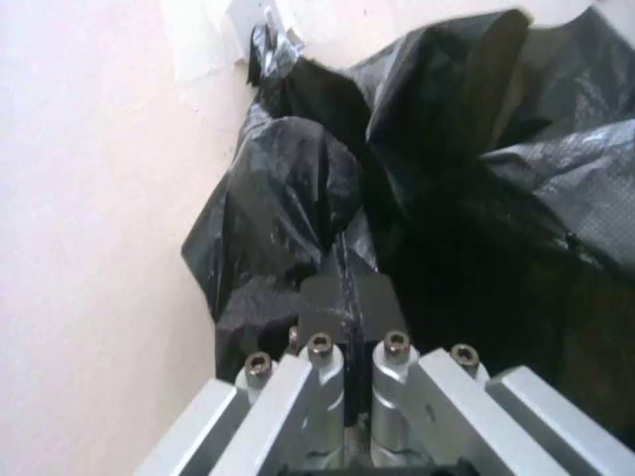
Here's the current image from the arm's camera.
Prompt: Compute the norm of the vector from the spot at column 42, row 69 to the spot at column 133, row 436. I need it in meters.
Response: 0.230 m

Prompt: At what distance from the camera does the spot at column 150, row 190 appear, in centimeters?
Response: 26.7 cm

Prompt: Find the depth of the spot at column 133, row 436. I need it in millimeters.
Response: 274 mm

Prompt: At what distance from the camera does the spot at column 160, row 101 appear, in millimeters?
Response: 271 mm

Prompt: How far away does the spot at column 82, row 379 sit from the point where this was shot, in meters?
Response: 0.256 m

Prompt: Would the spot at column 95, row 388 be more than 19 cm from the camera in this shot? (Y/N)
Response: Y

